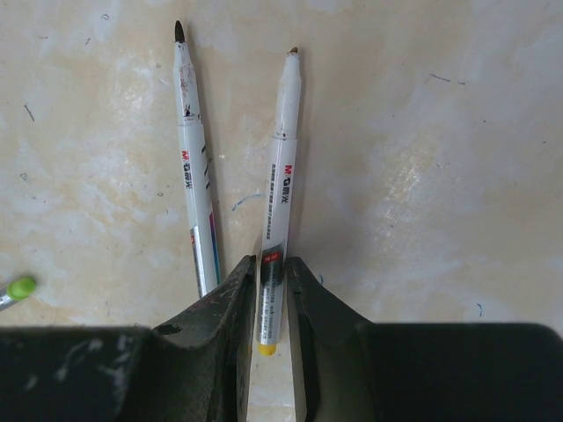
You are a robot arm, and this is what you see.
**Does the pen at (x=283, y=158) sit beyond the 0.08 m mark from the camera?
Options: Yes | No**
Yes

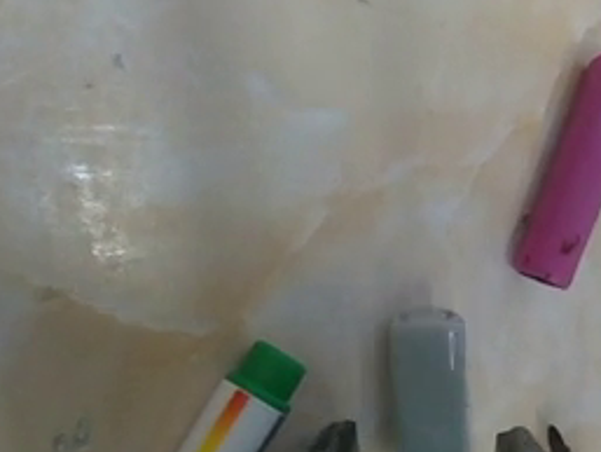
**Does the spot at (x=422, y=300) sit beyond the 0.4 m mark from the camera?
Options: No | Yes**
No

